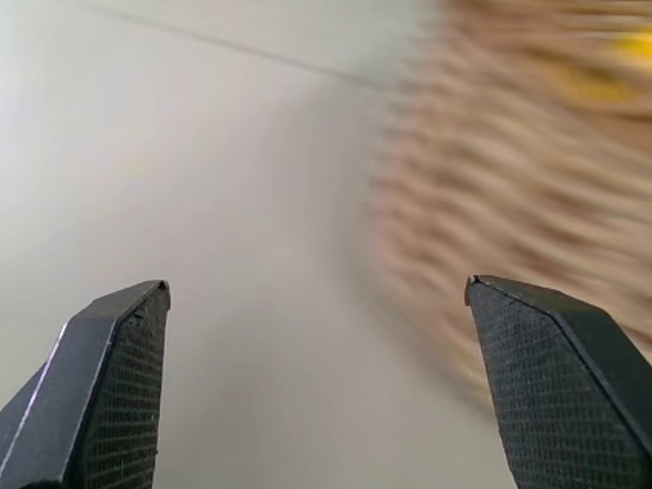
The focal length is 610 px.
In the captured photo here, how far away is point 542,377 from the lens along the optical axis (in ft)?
0.26

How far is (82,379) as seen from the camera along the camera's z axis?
64 millimetres

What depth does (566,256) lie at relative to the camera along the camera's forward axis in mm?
151

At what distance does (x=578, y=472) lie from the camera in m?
0.07

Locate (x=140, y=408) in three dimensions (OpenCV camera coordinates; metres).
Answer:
(-0.024, 0.021, 0.076)

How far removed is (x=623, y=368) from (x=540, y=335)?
0.01 meters

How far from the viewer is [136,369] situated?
0.07 metres

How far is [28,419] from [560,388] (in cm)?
6.1

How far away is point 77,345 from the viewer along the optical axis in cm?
6.9

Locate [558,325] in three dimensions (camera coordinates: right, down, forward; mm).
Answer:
(29, 10, 77)

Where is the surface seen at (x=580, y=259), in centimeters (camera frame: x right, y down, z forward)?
(6.0, 0.4, 14.9)

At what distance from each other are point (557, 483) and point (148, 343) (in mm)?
55

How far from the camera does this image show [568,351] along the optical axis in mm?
74

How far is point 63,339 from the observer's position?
7.0 cm

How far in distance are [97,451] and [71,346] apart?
1.4cm

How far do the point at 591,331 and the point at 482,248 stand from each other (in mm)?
90

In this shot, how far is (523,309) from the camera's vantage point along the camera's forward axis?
0.09 metres
